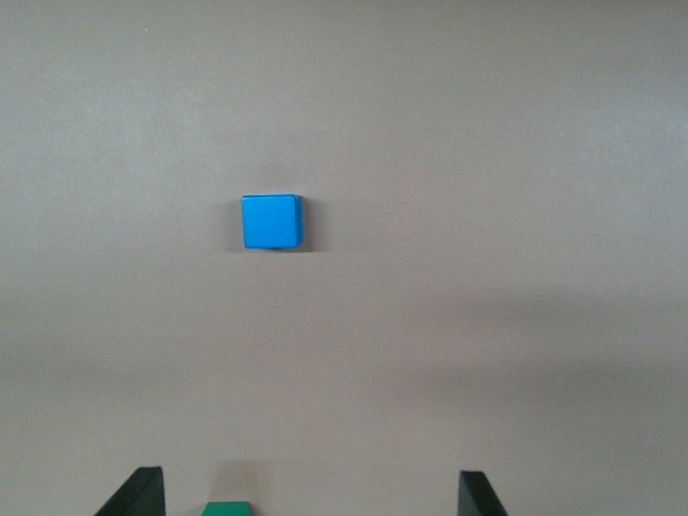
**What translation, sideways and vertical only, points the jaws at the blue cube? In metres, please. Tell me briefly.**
About 0.058 m to the left and 0.096 m up.

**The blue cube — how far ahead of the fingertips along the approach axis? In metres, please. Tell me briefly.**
Around 0.315 m to go.

